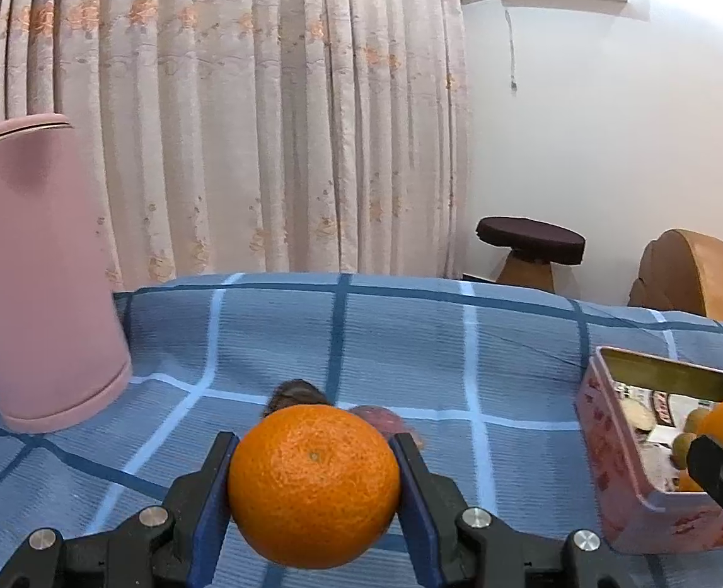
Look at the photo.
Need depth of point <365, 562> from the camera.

Around 6 inches.

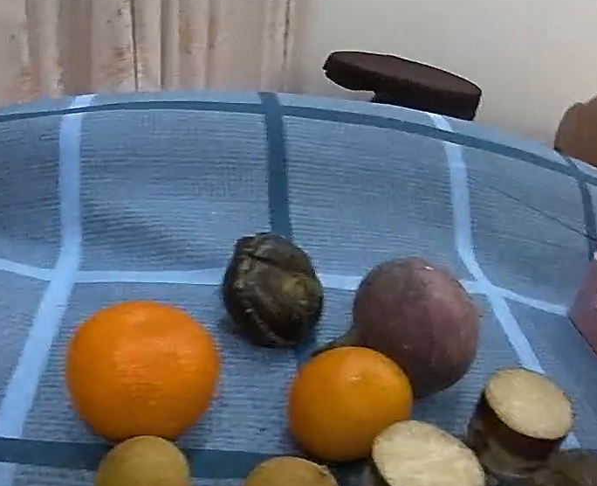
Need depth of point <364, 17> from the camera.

Around 95 inches.

